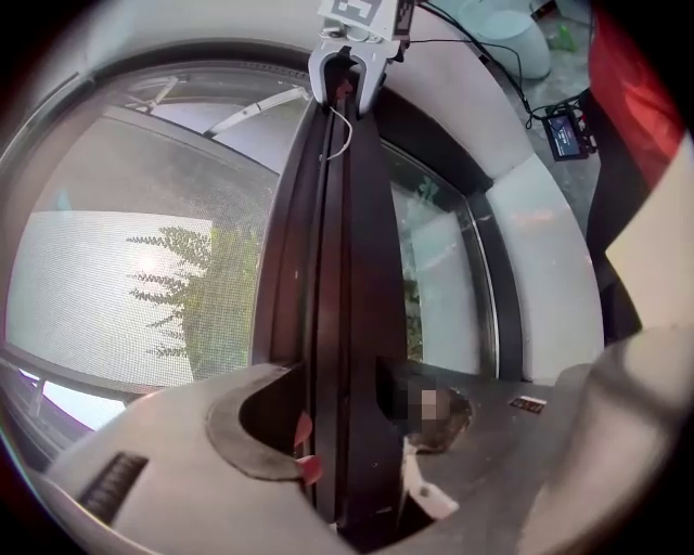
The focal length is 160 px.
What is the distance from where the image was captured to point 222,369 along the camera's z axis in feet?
1.017

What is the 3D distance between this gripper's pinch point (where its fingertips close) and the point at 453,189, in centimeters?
70.7

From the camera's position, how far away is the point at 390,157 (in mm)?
450

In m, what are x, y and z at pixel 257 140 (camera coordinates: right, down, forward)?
(-0.264, -0.416, 0.374)

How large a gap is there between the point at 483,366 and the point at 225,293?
33.82 inches

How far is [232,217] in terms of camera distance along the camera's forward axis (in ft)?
1.285

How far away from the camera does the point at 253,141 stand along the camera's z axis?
0.371 m

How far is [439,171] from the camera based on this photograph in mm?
473

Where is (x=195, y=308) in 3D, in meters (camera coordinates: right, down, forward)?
(-0.344, 0.071, 0.298)

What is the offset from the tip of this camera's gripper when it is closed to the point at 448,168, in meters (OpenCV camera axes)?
(0.352, -0.436, 0.346)

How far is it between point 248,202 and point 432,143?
0.590 meters

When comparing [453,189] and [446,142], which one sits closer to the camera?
[446,142]

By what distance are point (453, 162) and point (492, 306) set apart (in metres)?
0.524

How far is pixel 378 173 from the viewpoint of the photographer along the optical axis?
15.9cm

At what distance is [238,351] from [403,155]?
0.737 metres

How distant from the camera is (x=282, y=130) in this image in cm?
38.3

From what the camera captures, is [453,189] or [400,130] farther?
[453,189]

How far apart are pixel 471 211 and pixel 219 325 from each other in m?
0.922

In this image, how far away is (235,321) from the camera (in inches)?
14.04

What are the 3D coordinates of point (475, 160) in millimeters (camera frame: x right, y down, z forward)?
(452, -407, 408)

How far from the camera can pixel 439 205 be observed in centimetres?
59.3

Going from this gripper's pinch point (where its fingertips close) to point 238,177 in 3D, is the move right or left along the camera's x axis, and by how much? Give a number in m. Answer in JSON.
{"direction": "left", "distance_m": 0.343}

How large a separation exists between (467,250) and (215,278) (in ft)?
2.793
